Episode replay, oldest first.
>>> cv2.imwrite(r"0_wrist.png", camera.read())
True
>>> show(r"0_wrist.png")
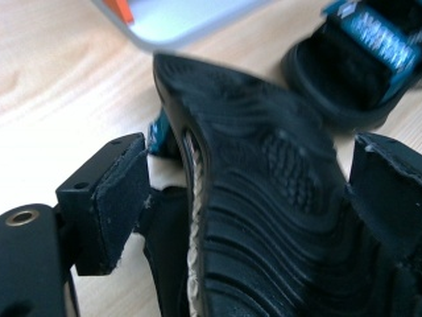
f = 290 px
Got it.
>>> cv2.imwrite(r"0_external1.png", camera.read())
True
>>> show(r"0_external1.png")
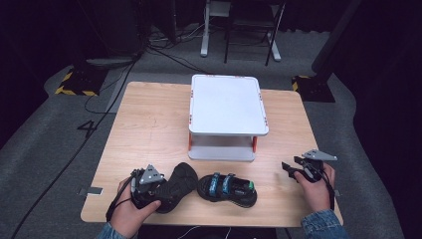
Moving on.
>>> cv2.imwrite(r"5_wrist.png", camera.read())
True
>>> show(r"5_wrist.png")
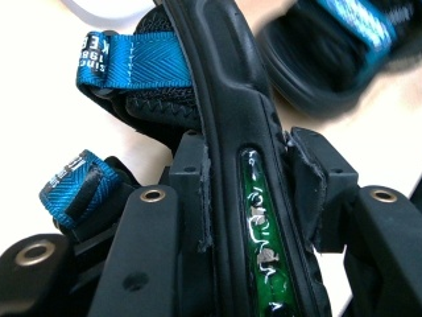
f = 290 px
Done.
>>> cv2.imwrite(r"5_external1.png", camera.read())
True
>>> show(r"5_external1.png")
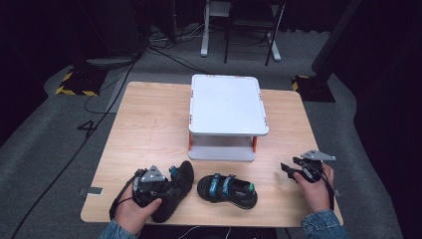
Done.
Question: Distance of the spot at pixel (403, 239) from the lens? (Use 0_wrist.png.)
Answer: 7.5 centimetres

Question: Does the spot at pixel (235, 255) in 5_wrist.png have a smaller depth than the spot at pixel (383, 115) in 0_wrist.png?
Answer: Yep

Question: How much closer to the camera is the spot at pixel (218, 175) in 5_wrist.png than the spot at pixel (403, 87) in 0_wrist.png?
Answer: 8.0 centimetres

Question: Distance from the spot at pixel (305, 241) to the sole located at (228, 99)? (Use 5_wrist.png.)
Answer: 5.3 centimetres

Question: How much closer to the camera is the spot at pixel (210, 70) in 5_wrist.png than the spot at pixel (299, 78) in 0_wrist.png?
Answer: 7.8 centimetres

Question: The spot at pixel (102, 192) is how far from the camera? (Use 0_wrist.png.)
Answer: 7.4 centimetres

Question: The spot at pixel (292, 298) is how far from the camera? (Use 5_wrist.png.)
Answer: 7.1 centimetres

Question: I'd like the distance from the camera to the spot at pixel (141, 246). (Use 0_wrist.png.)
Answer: 14.8 centimetres

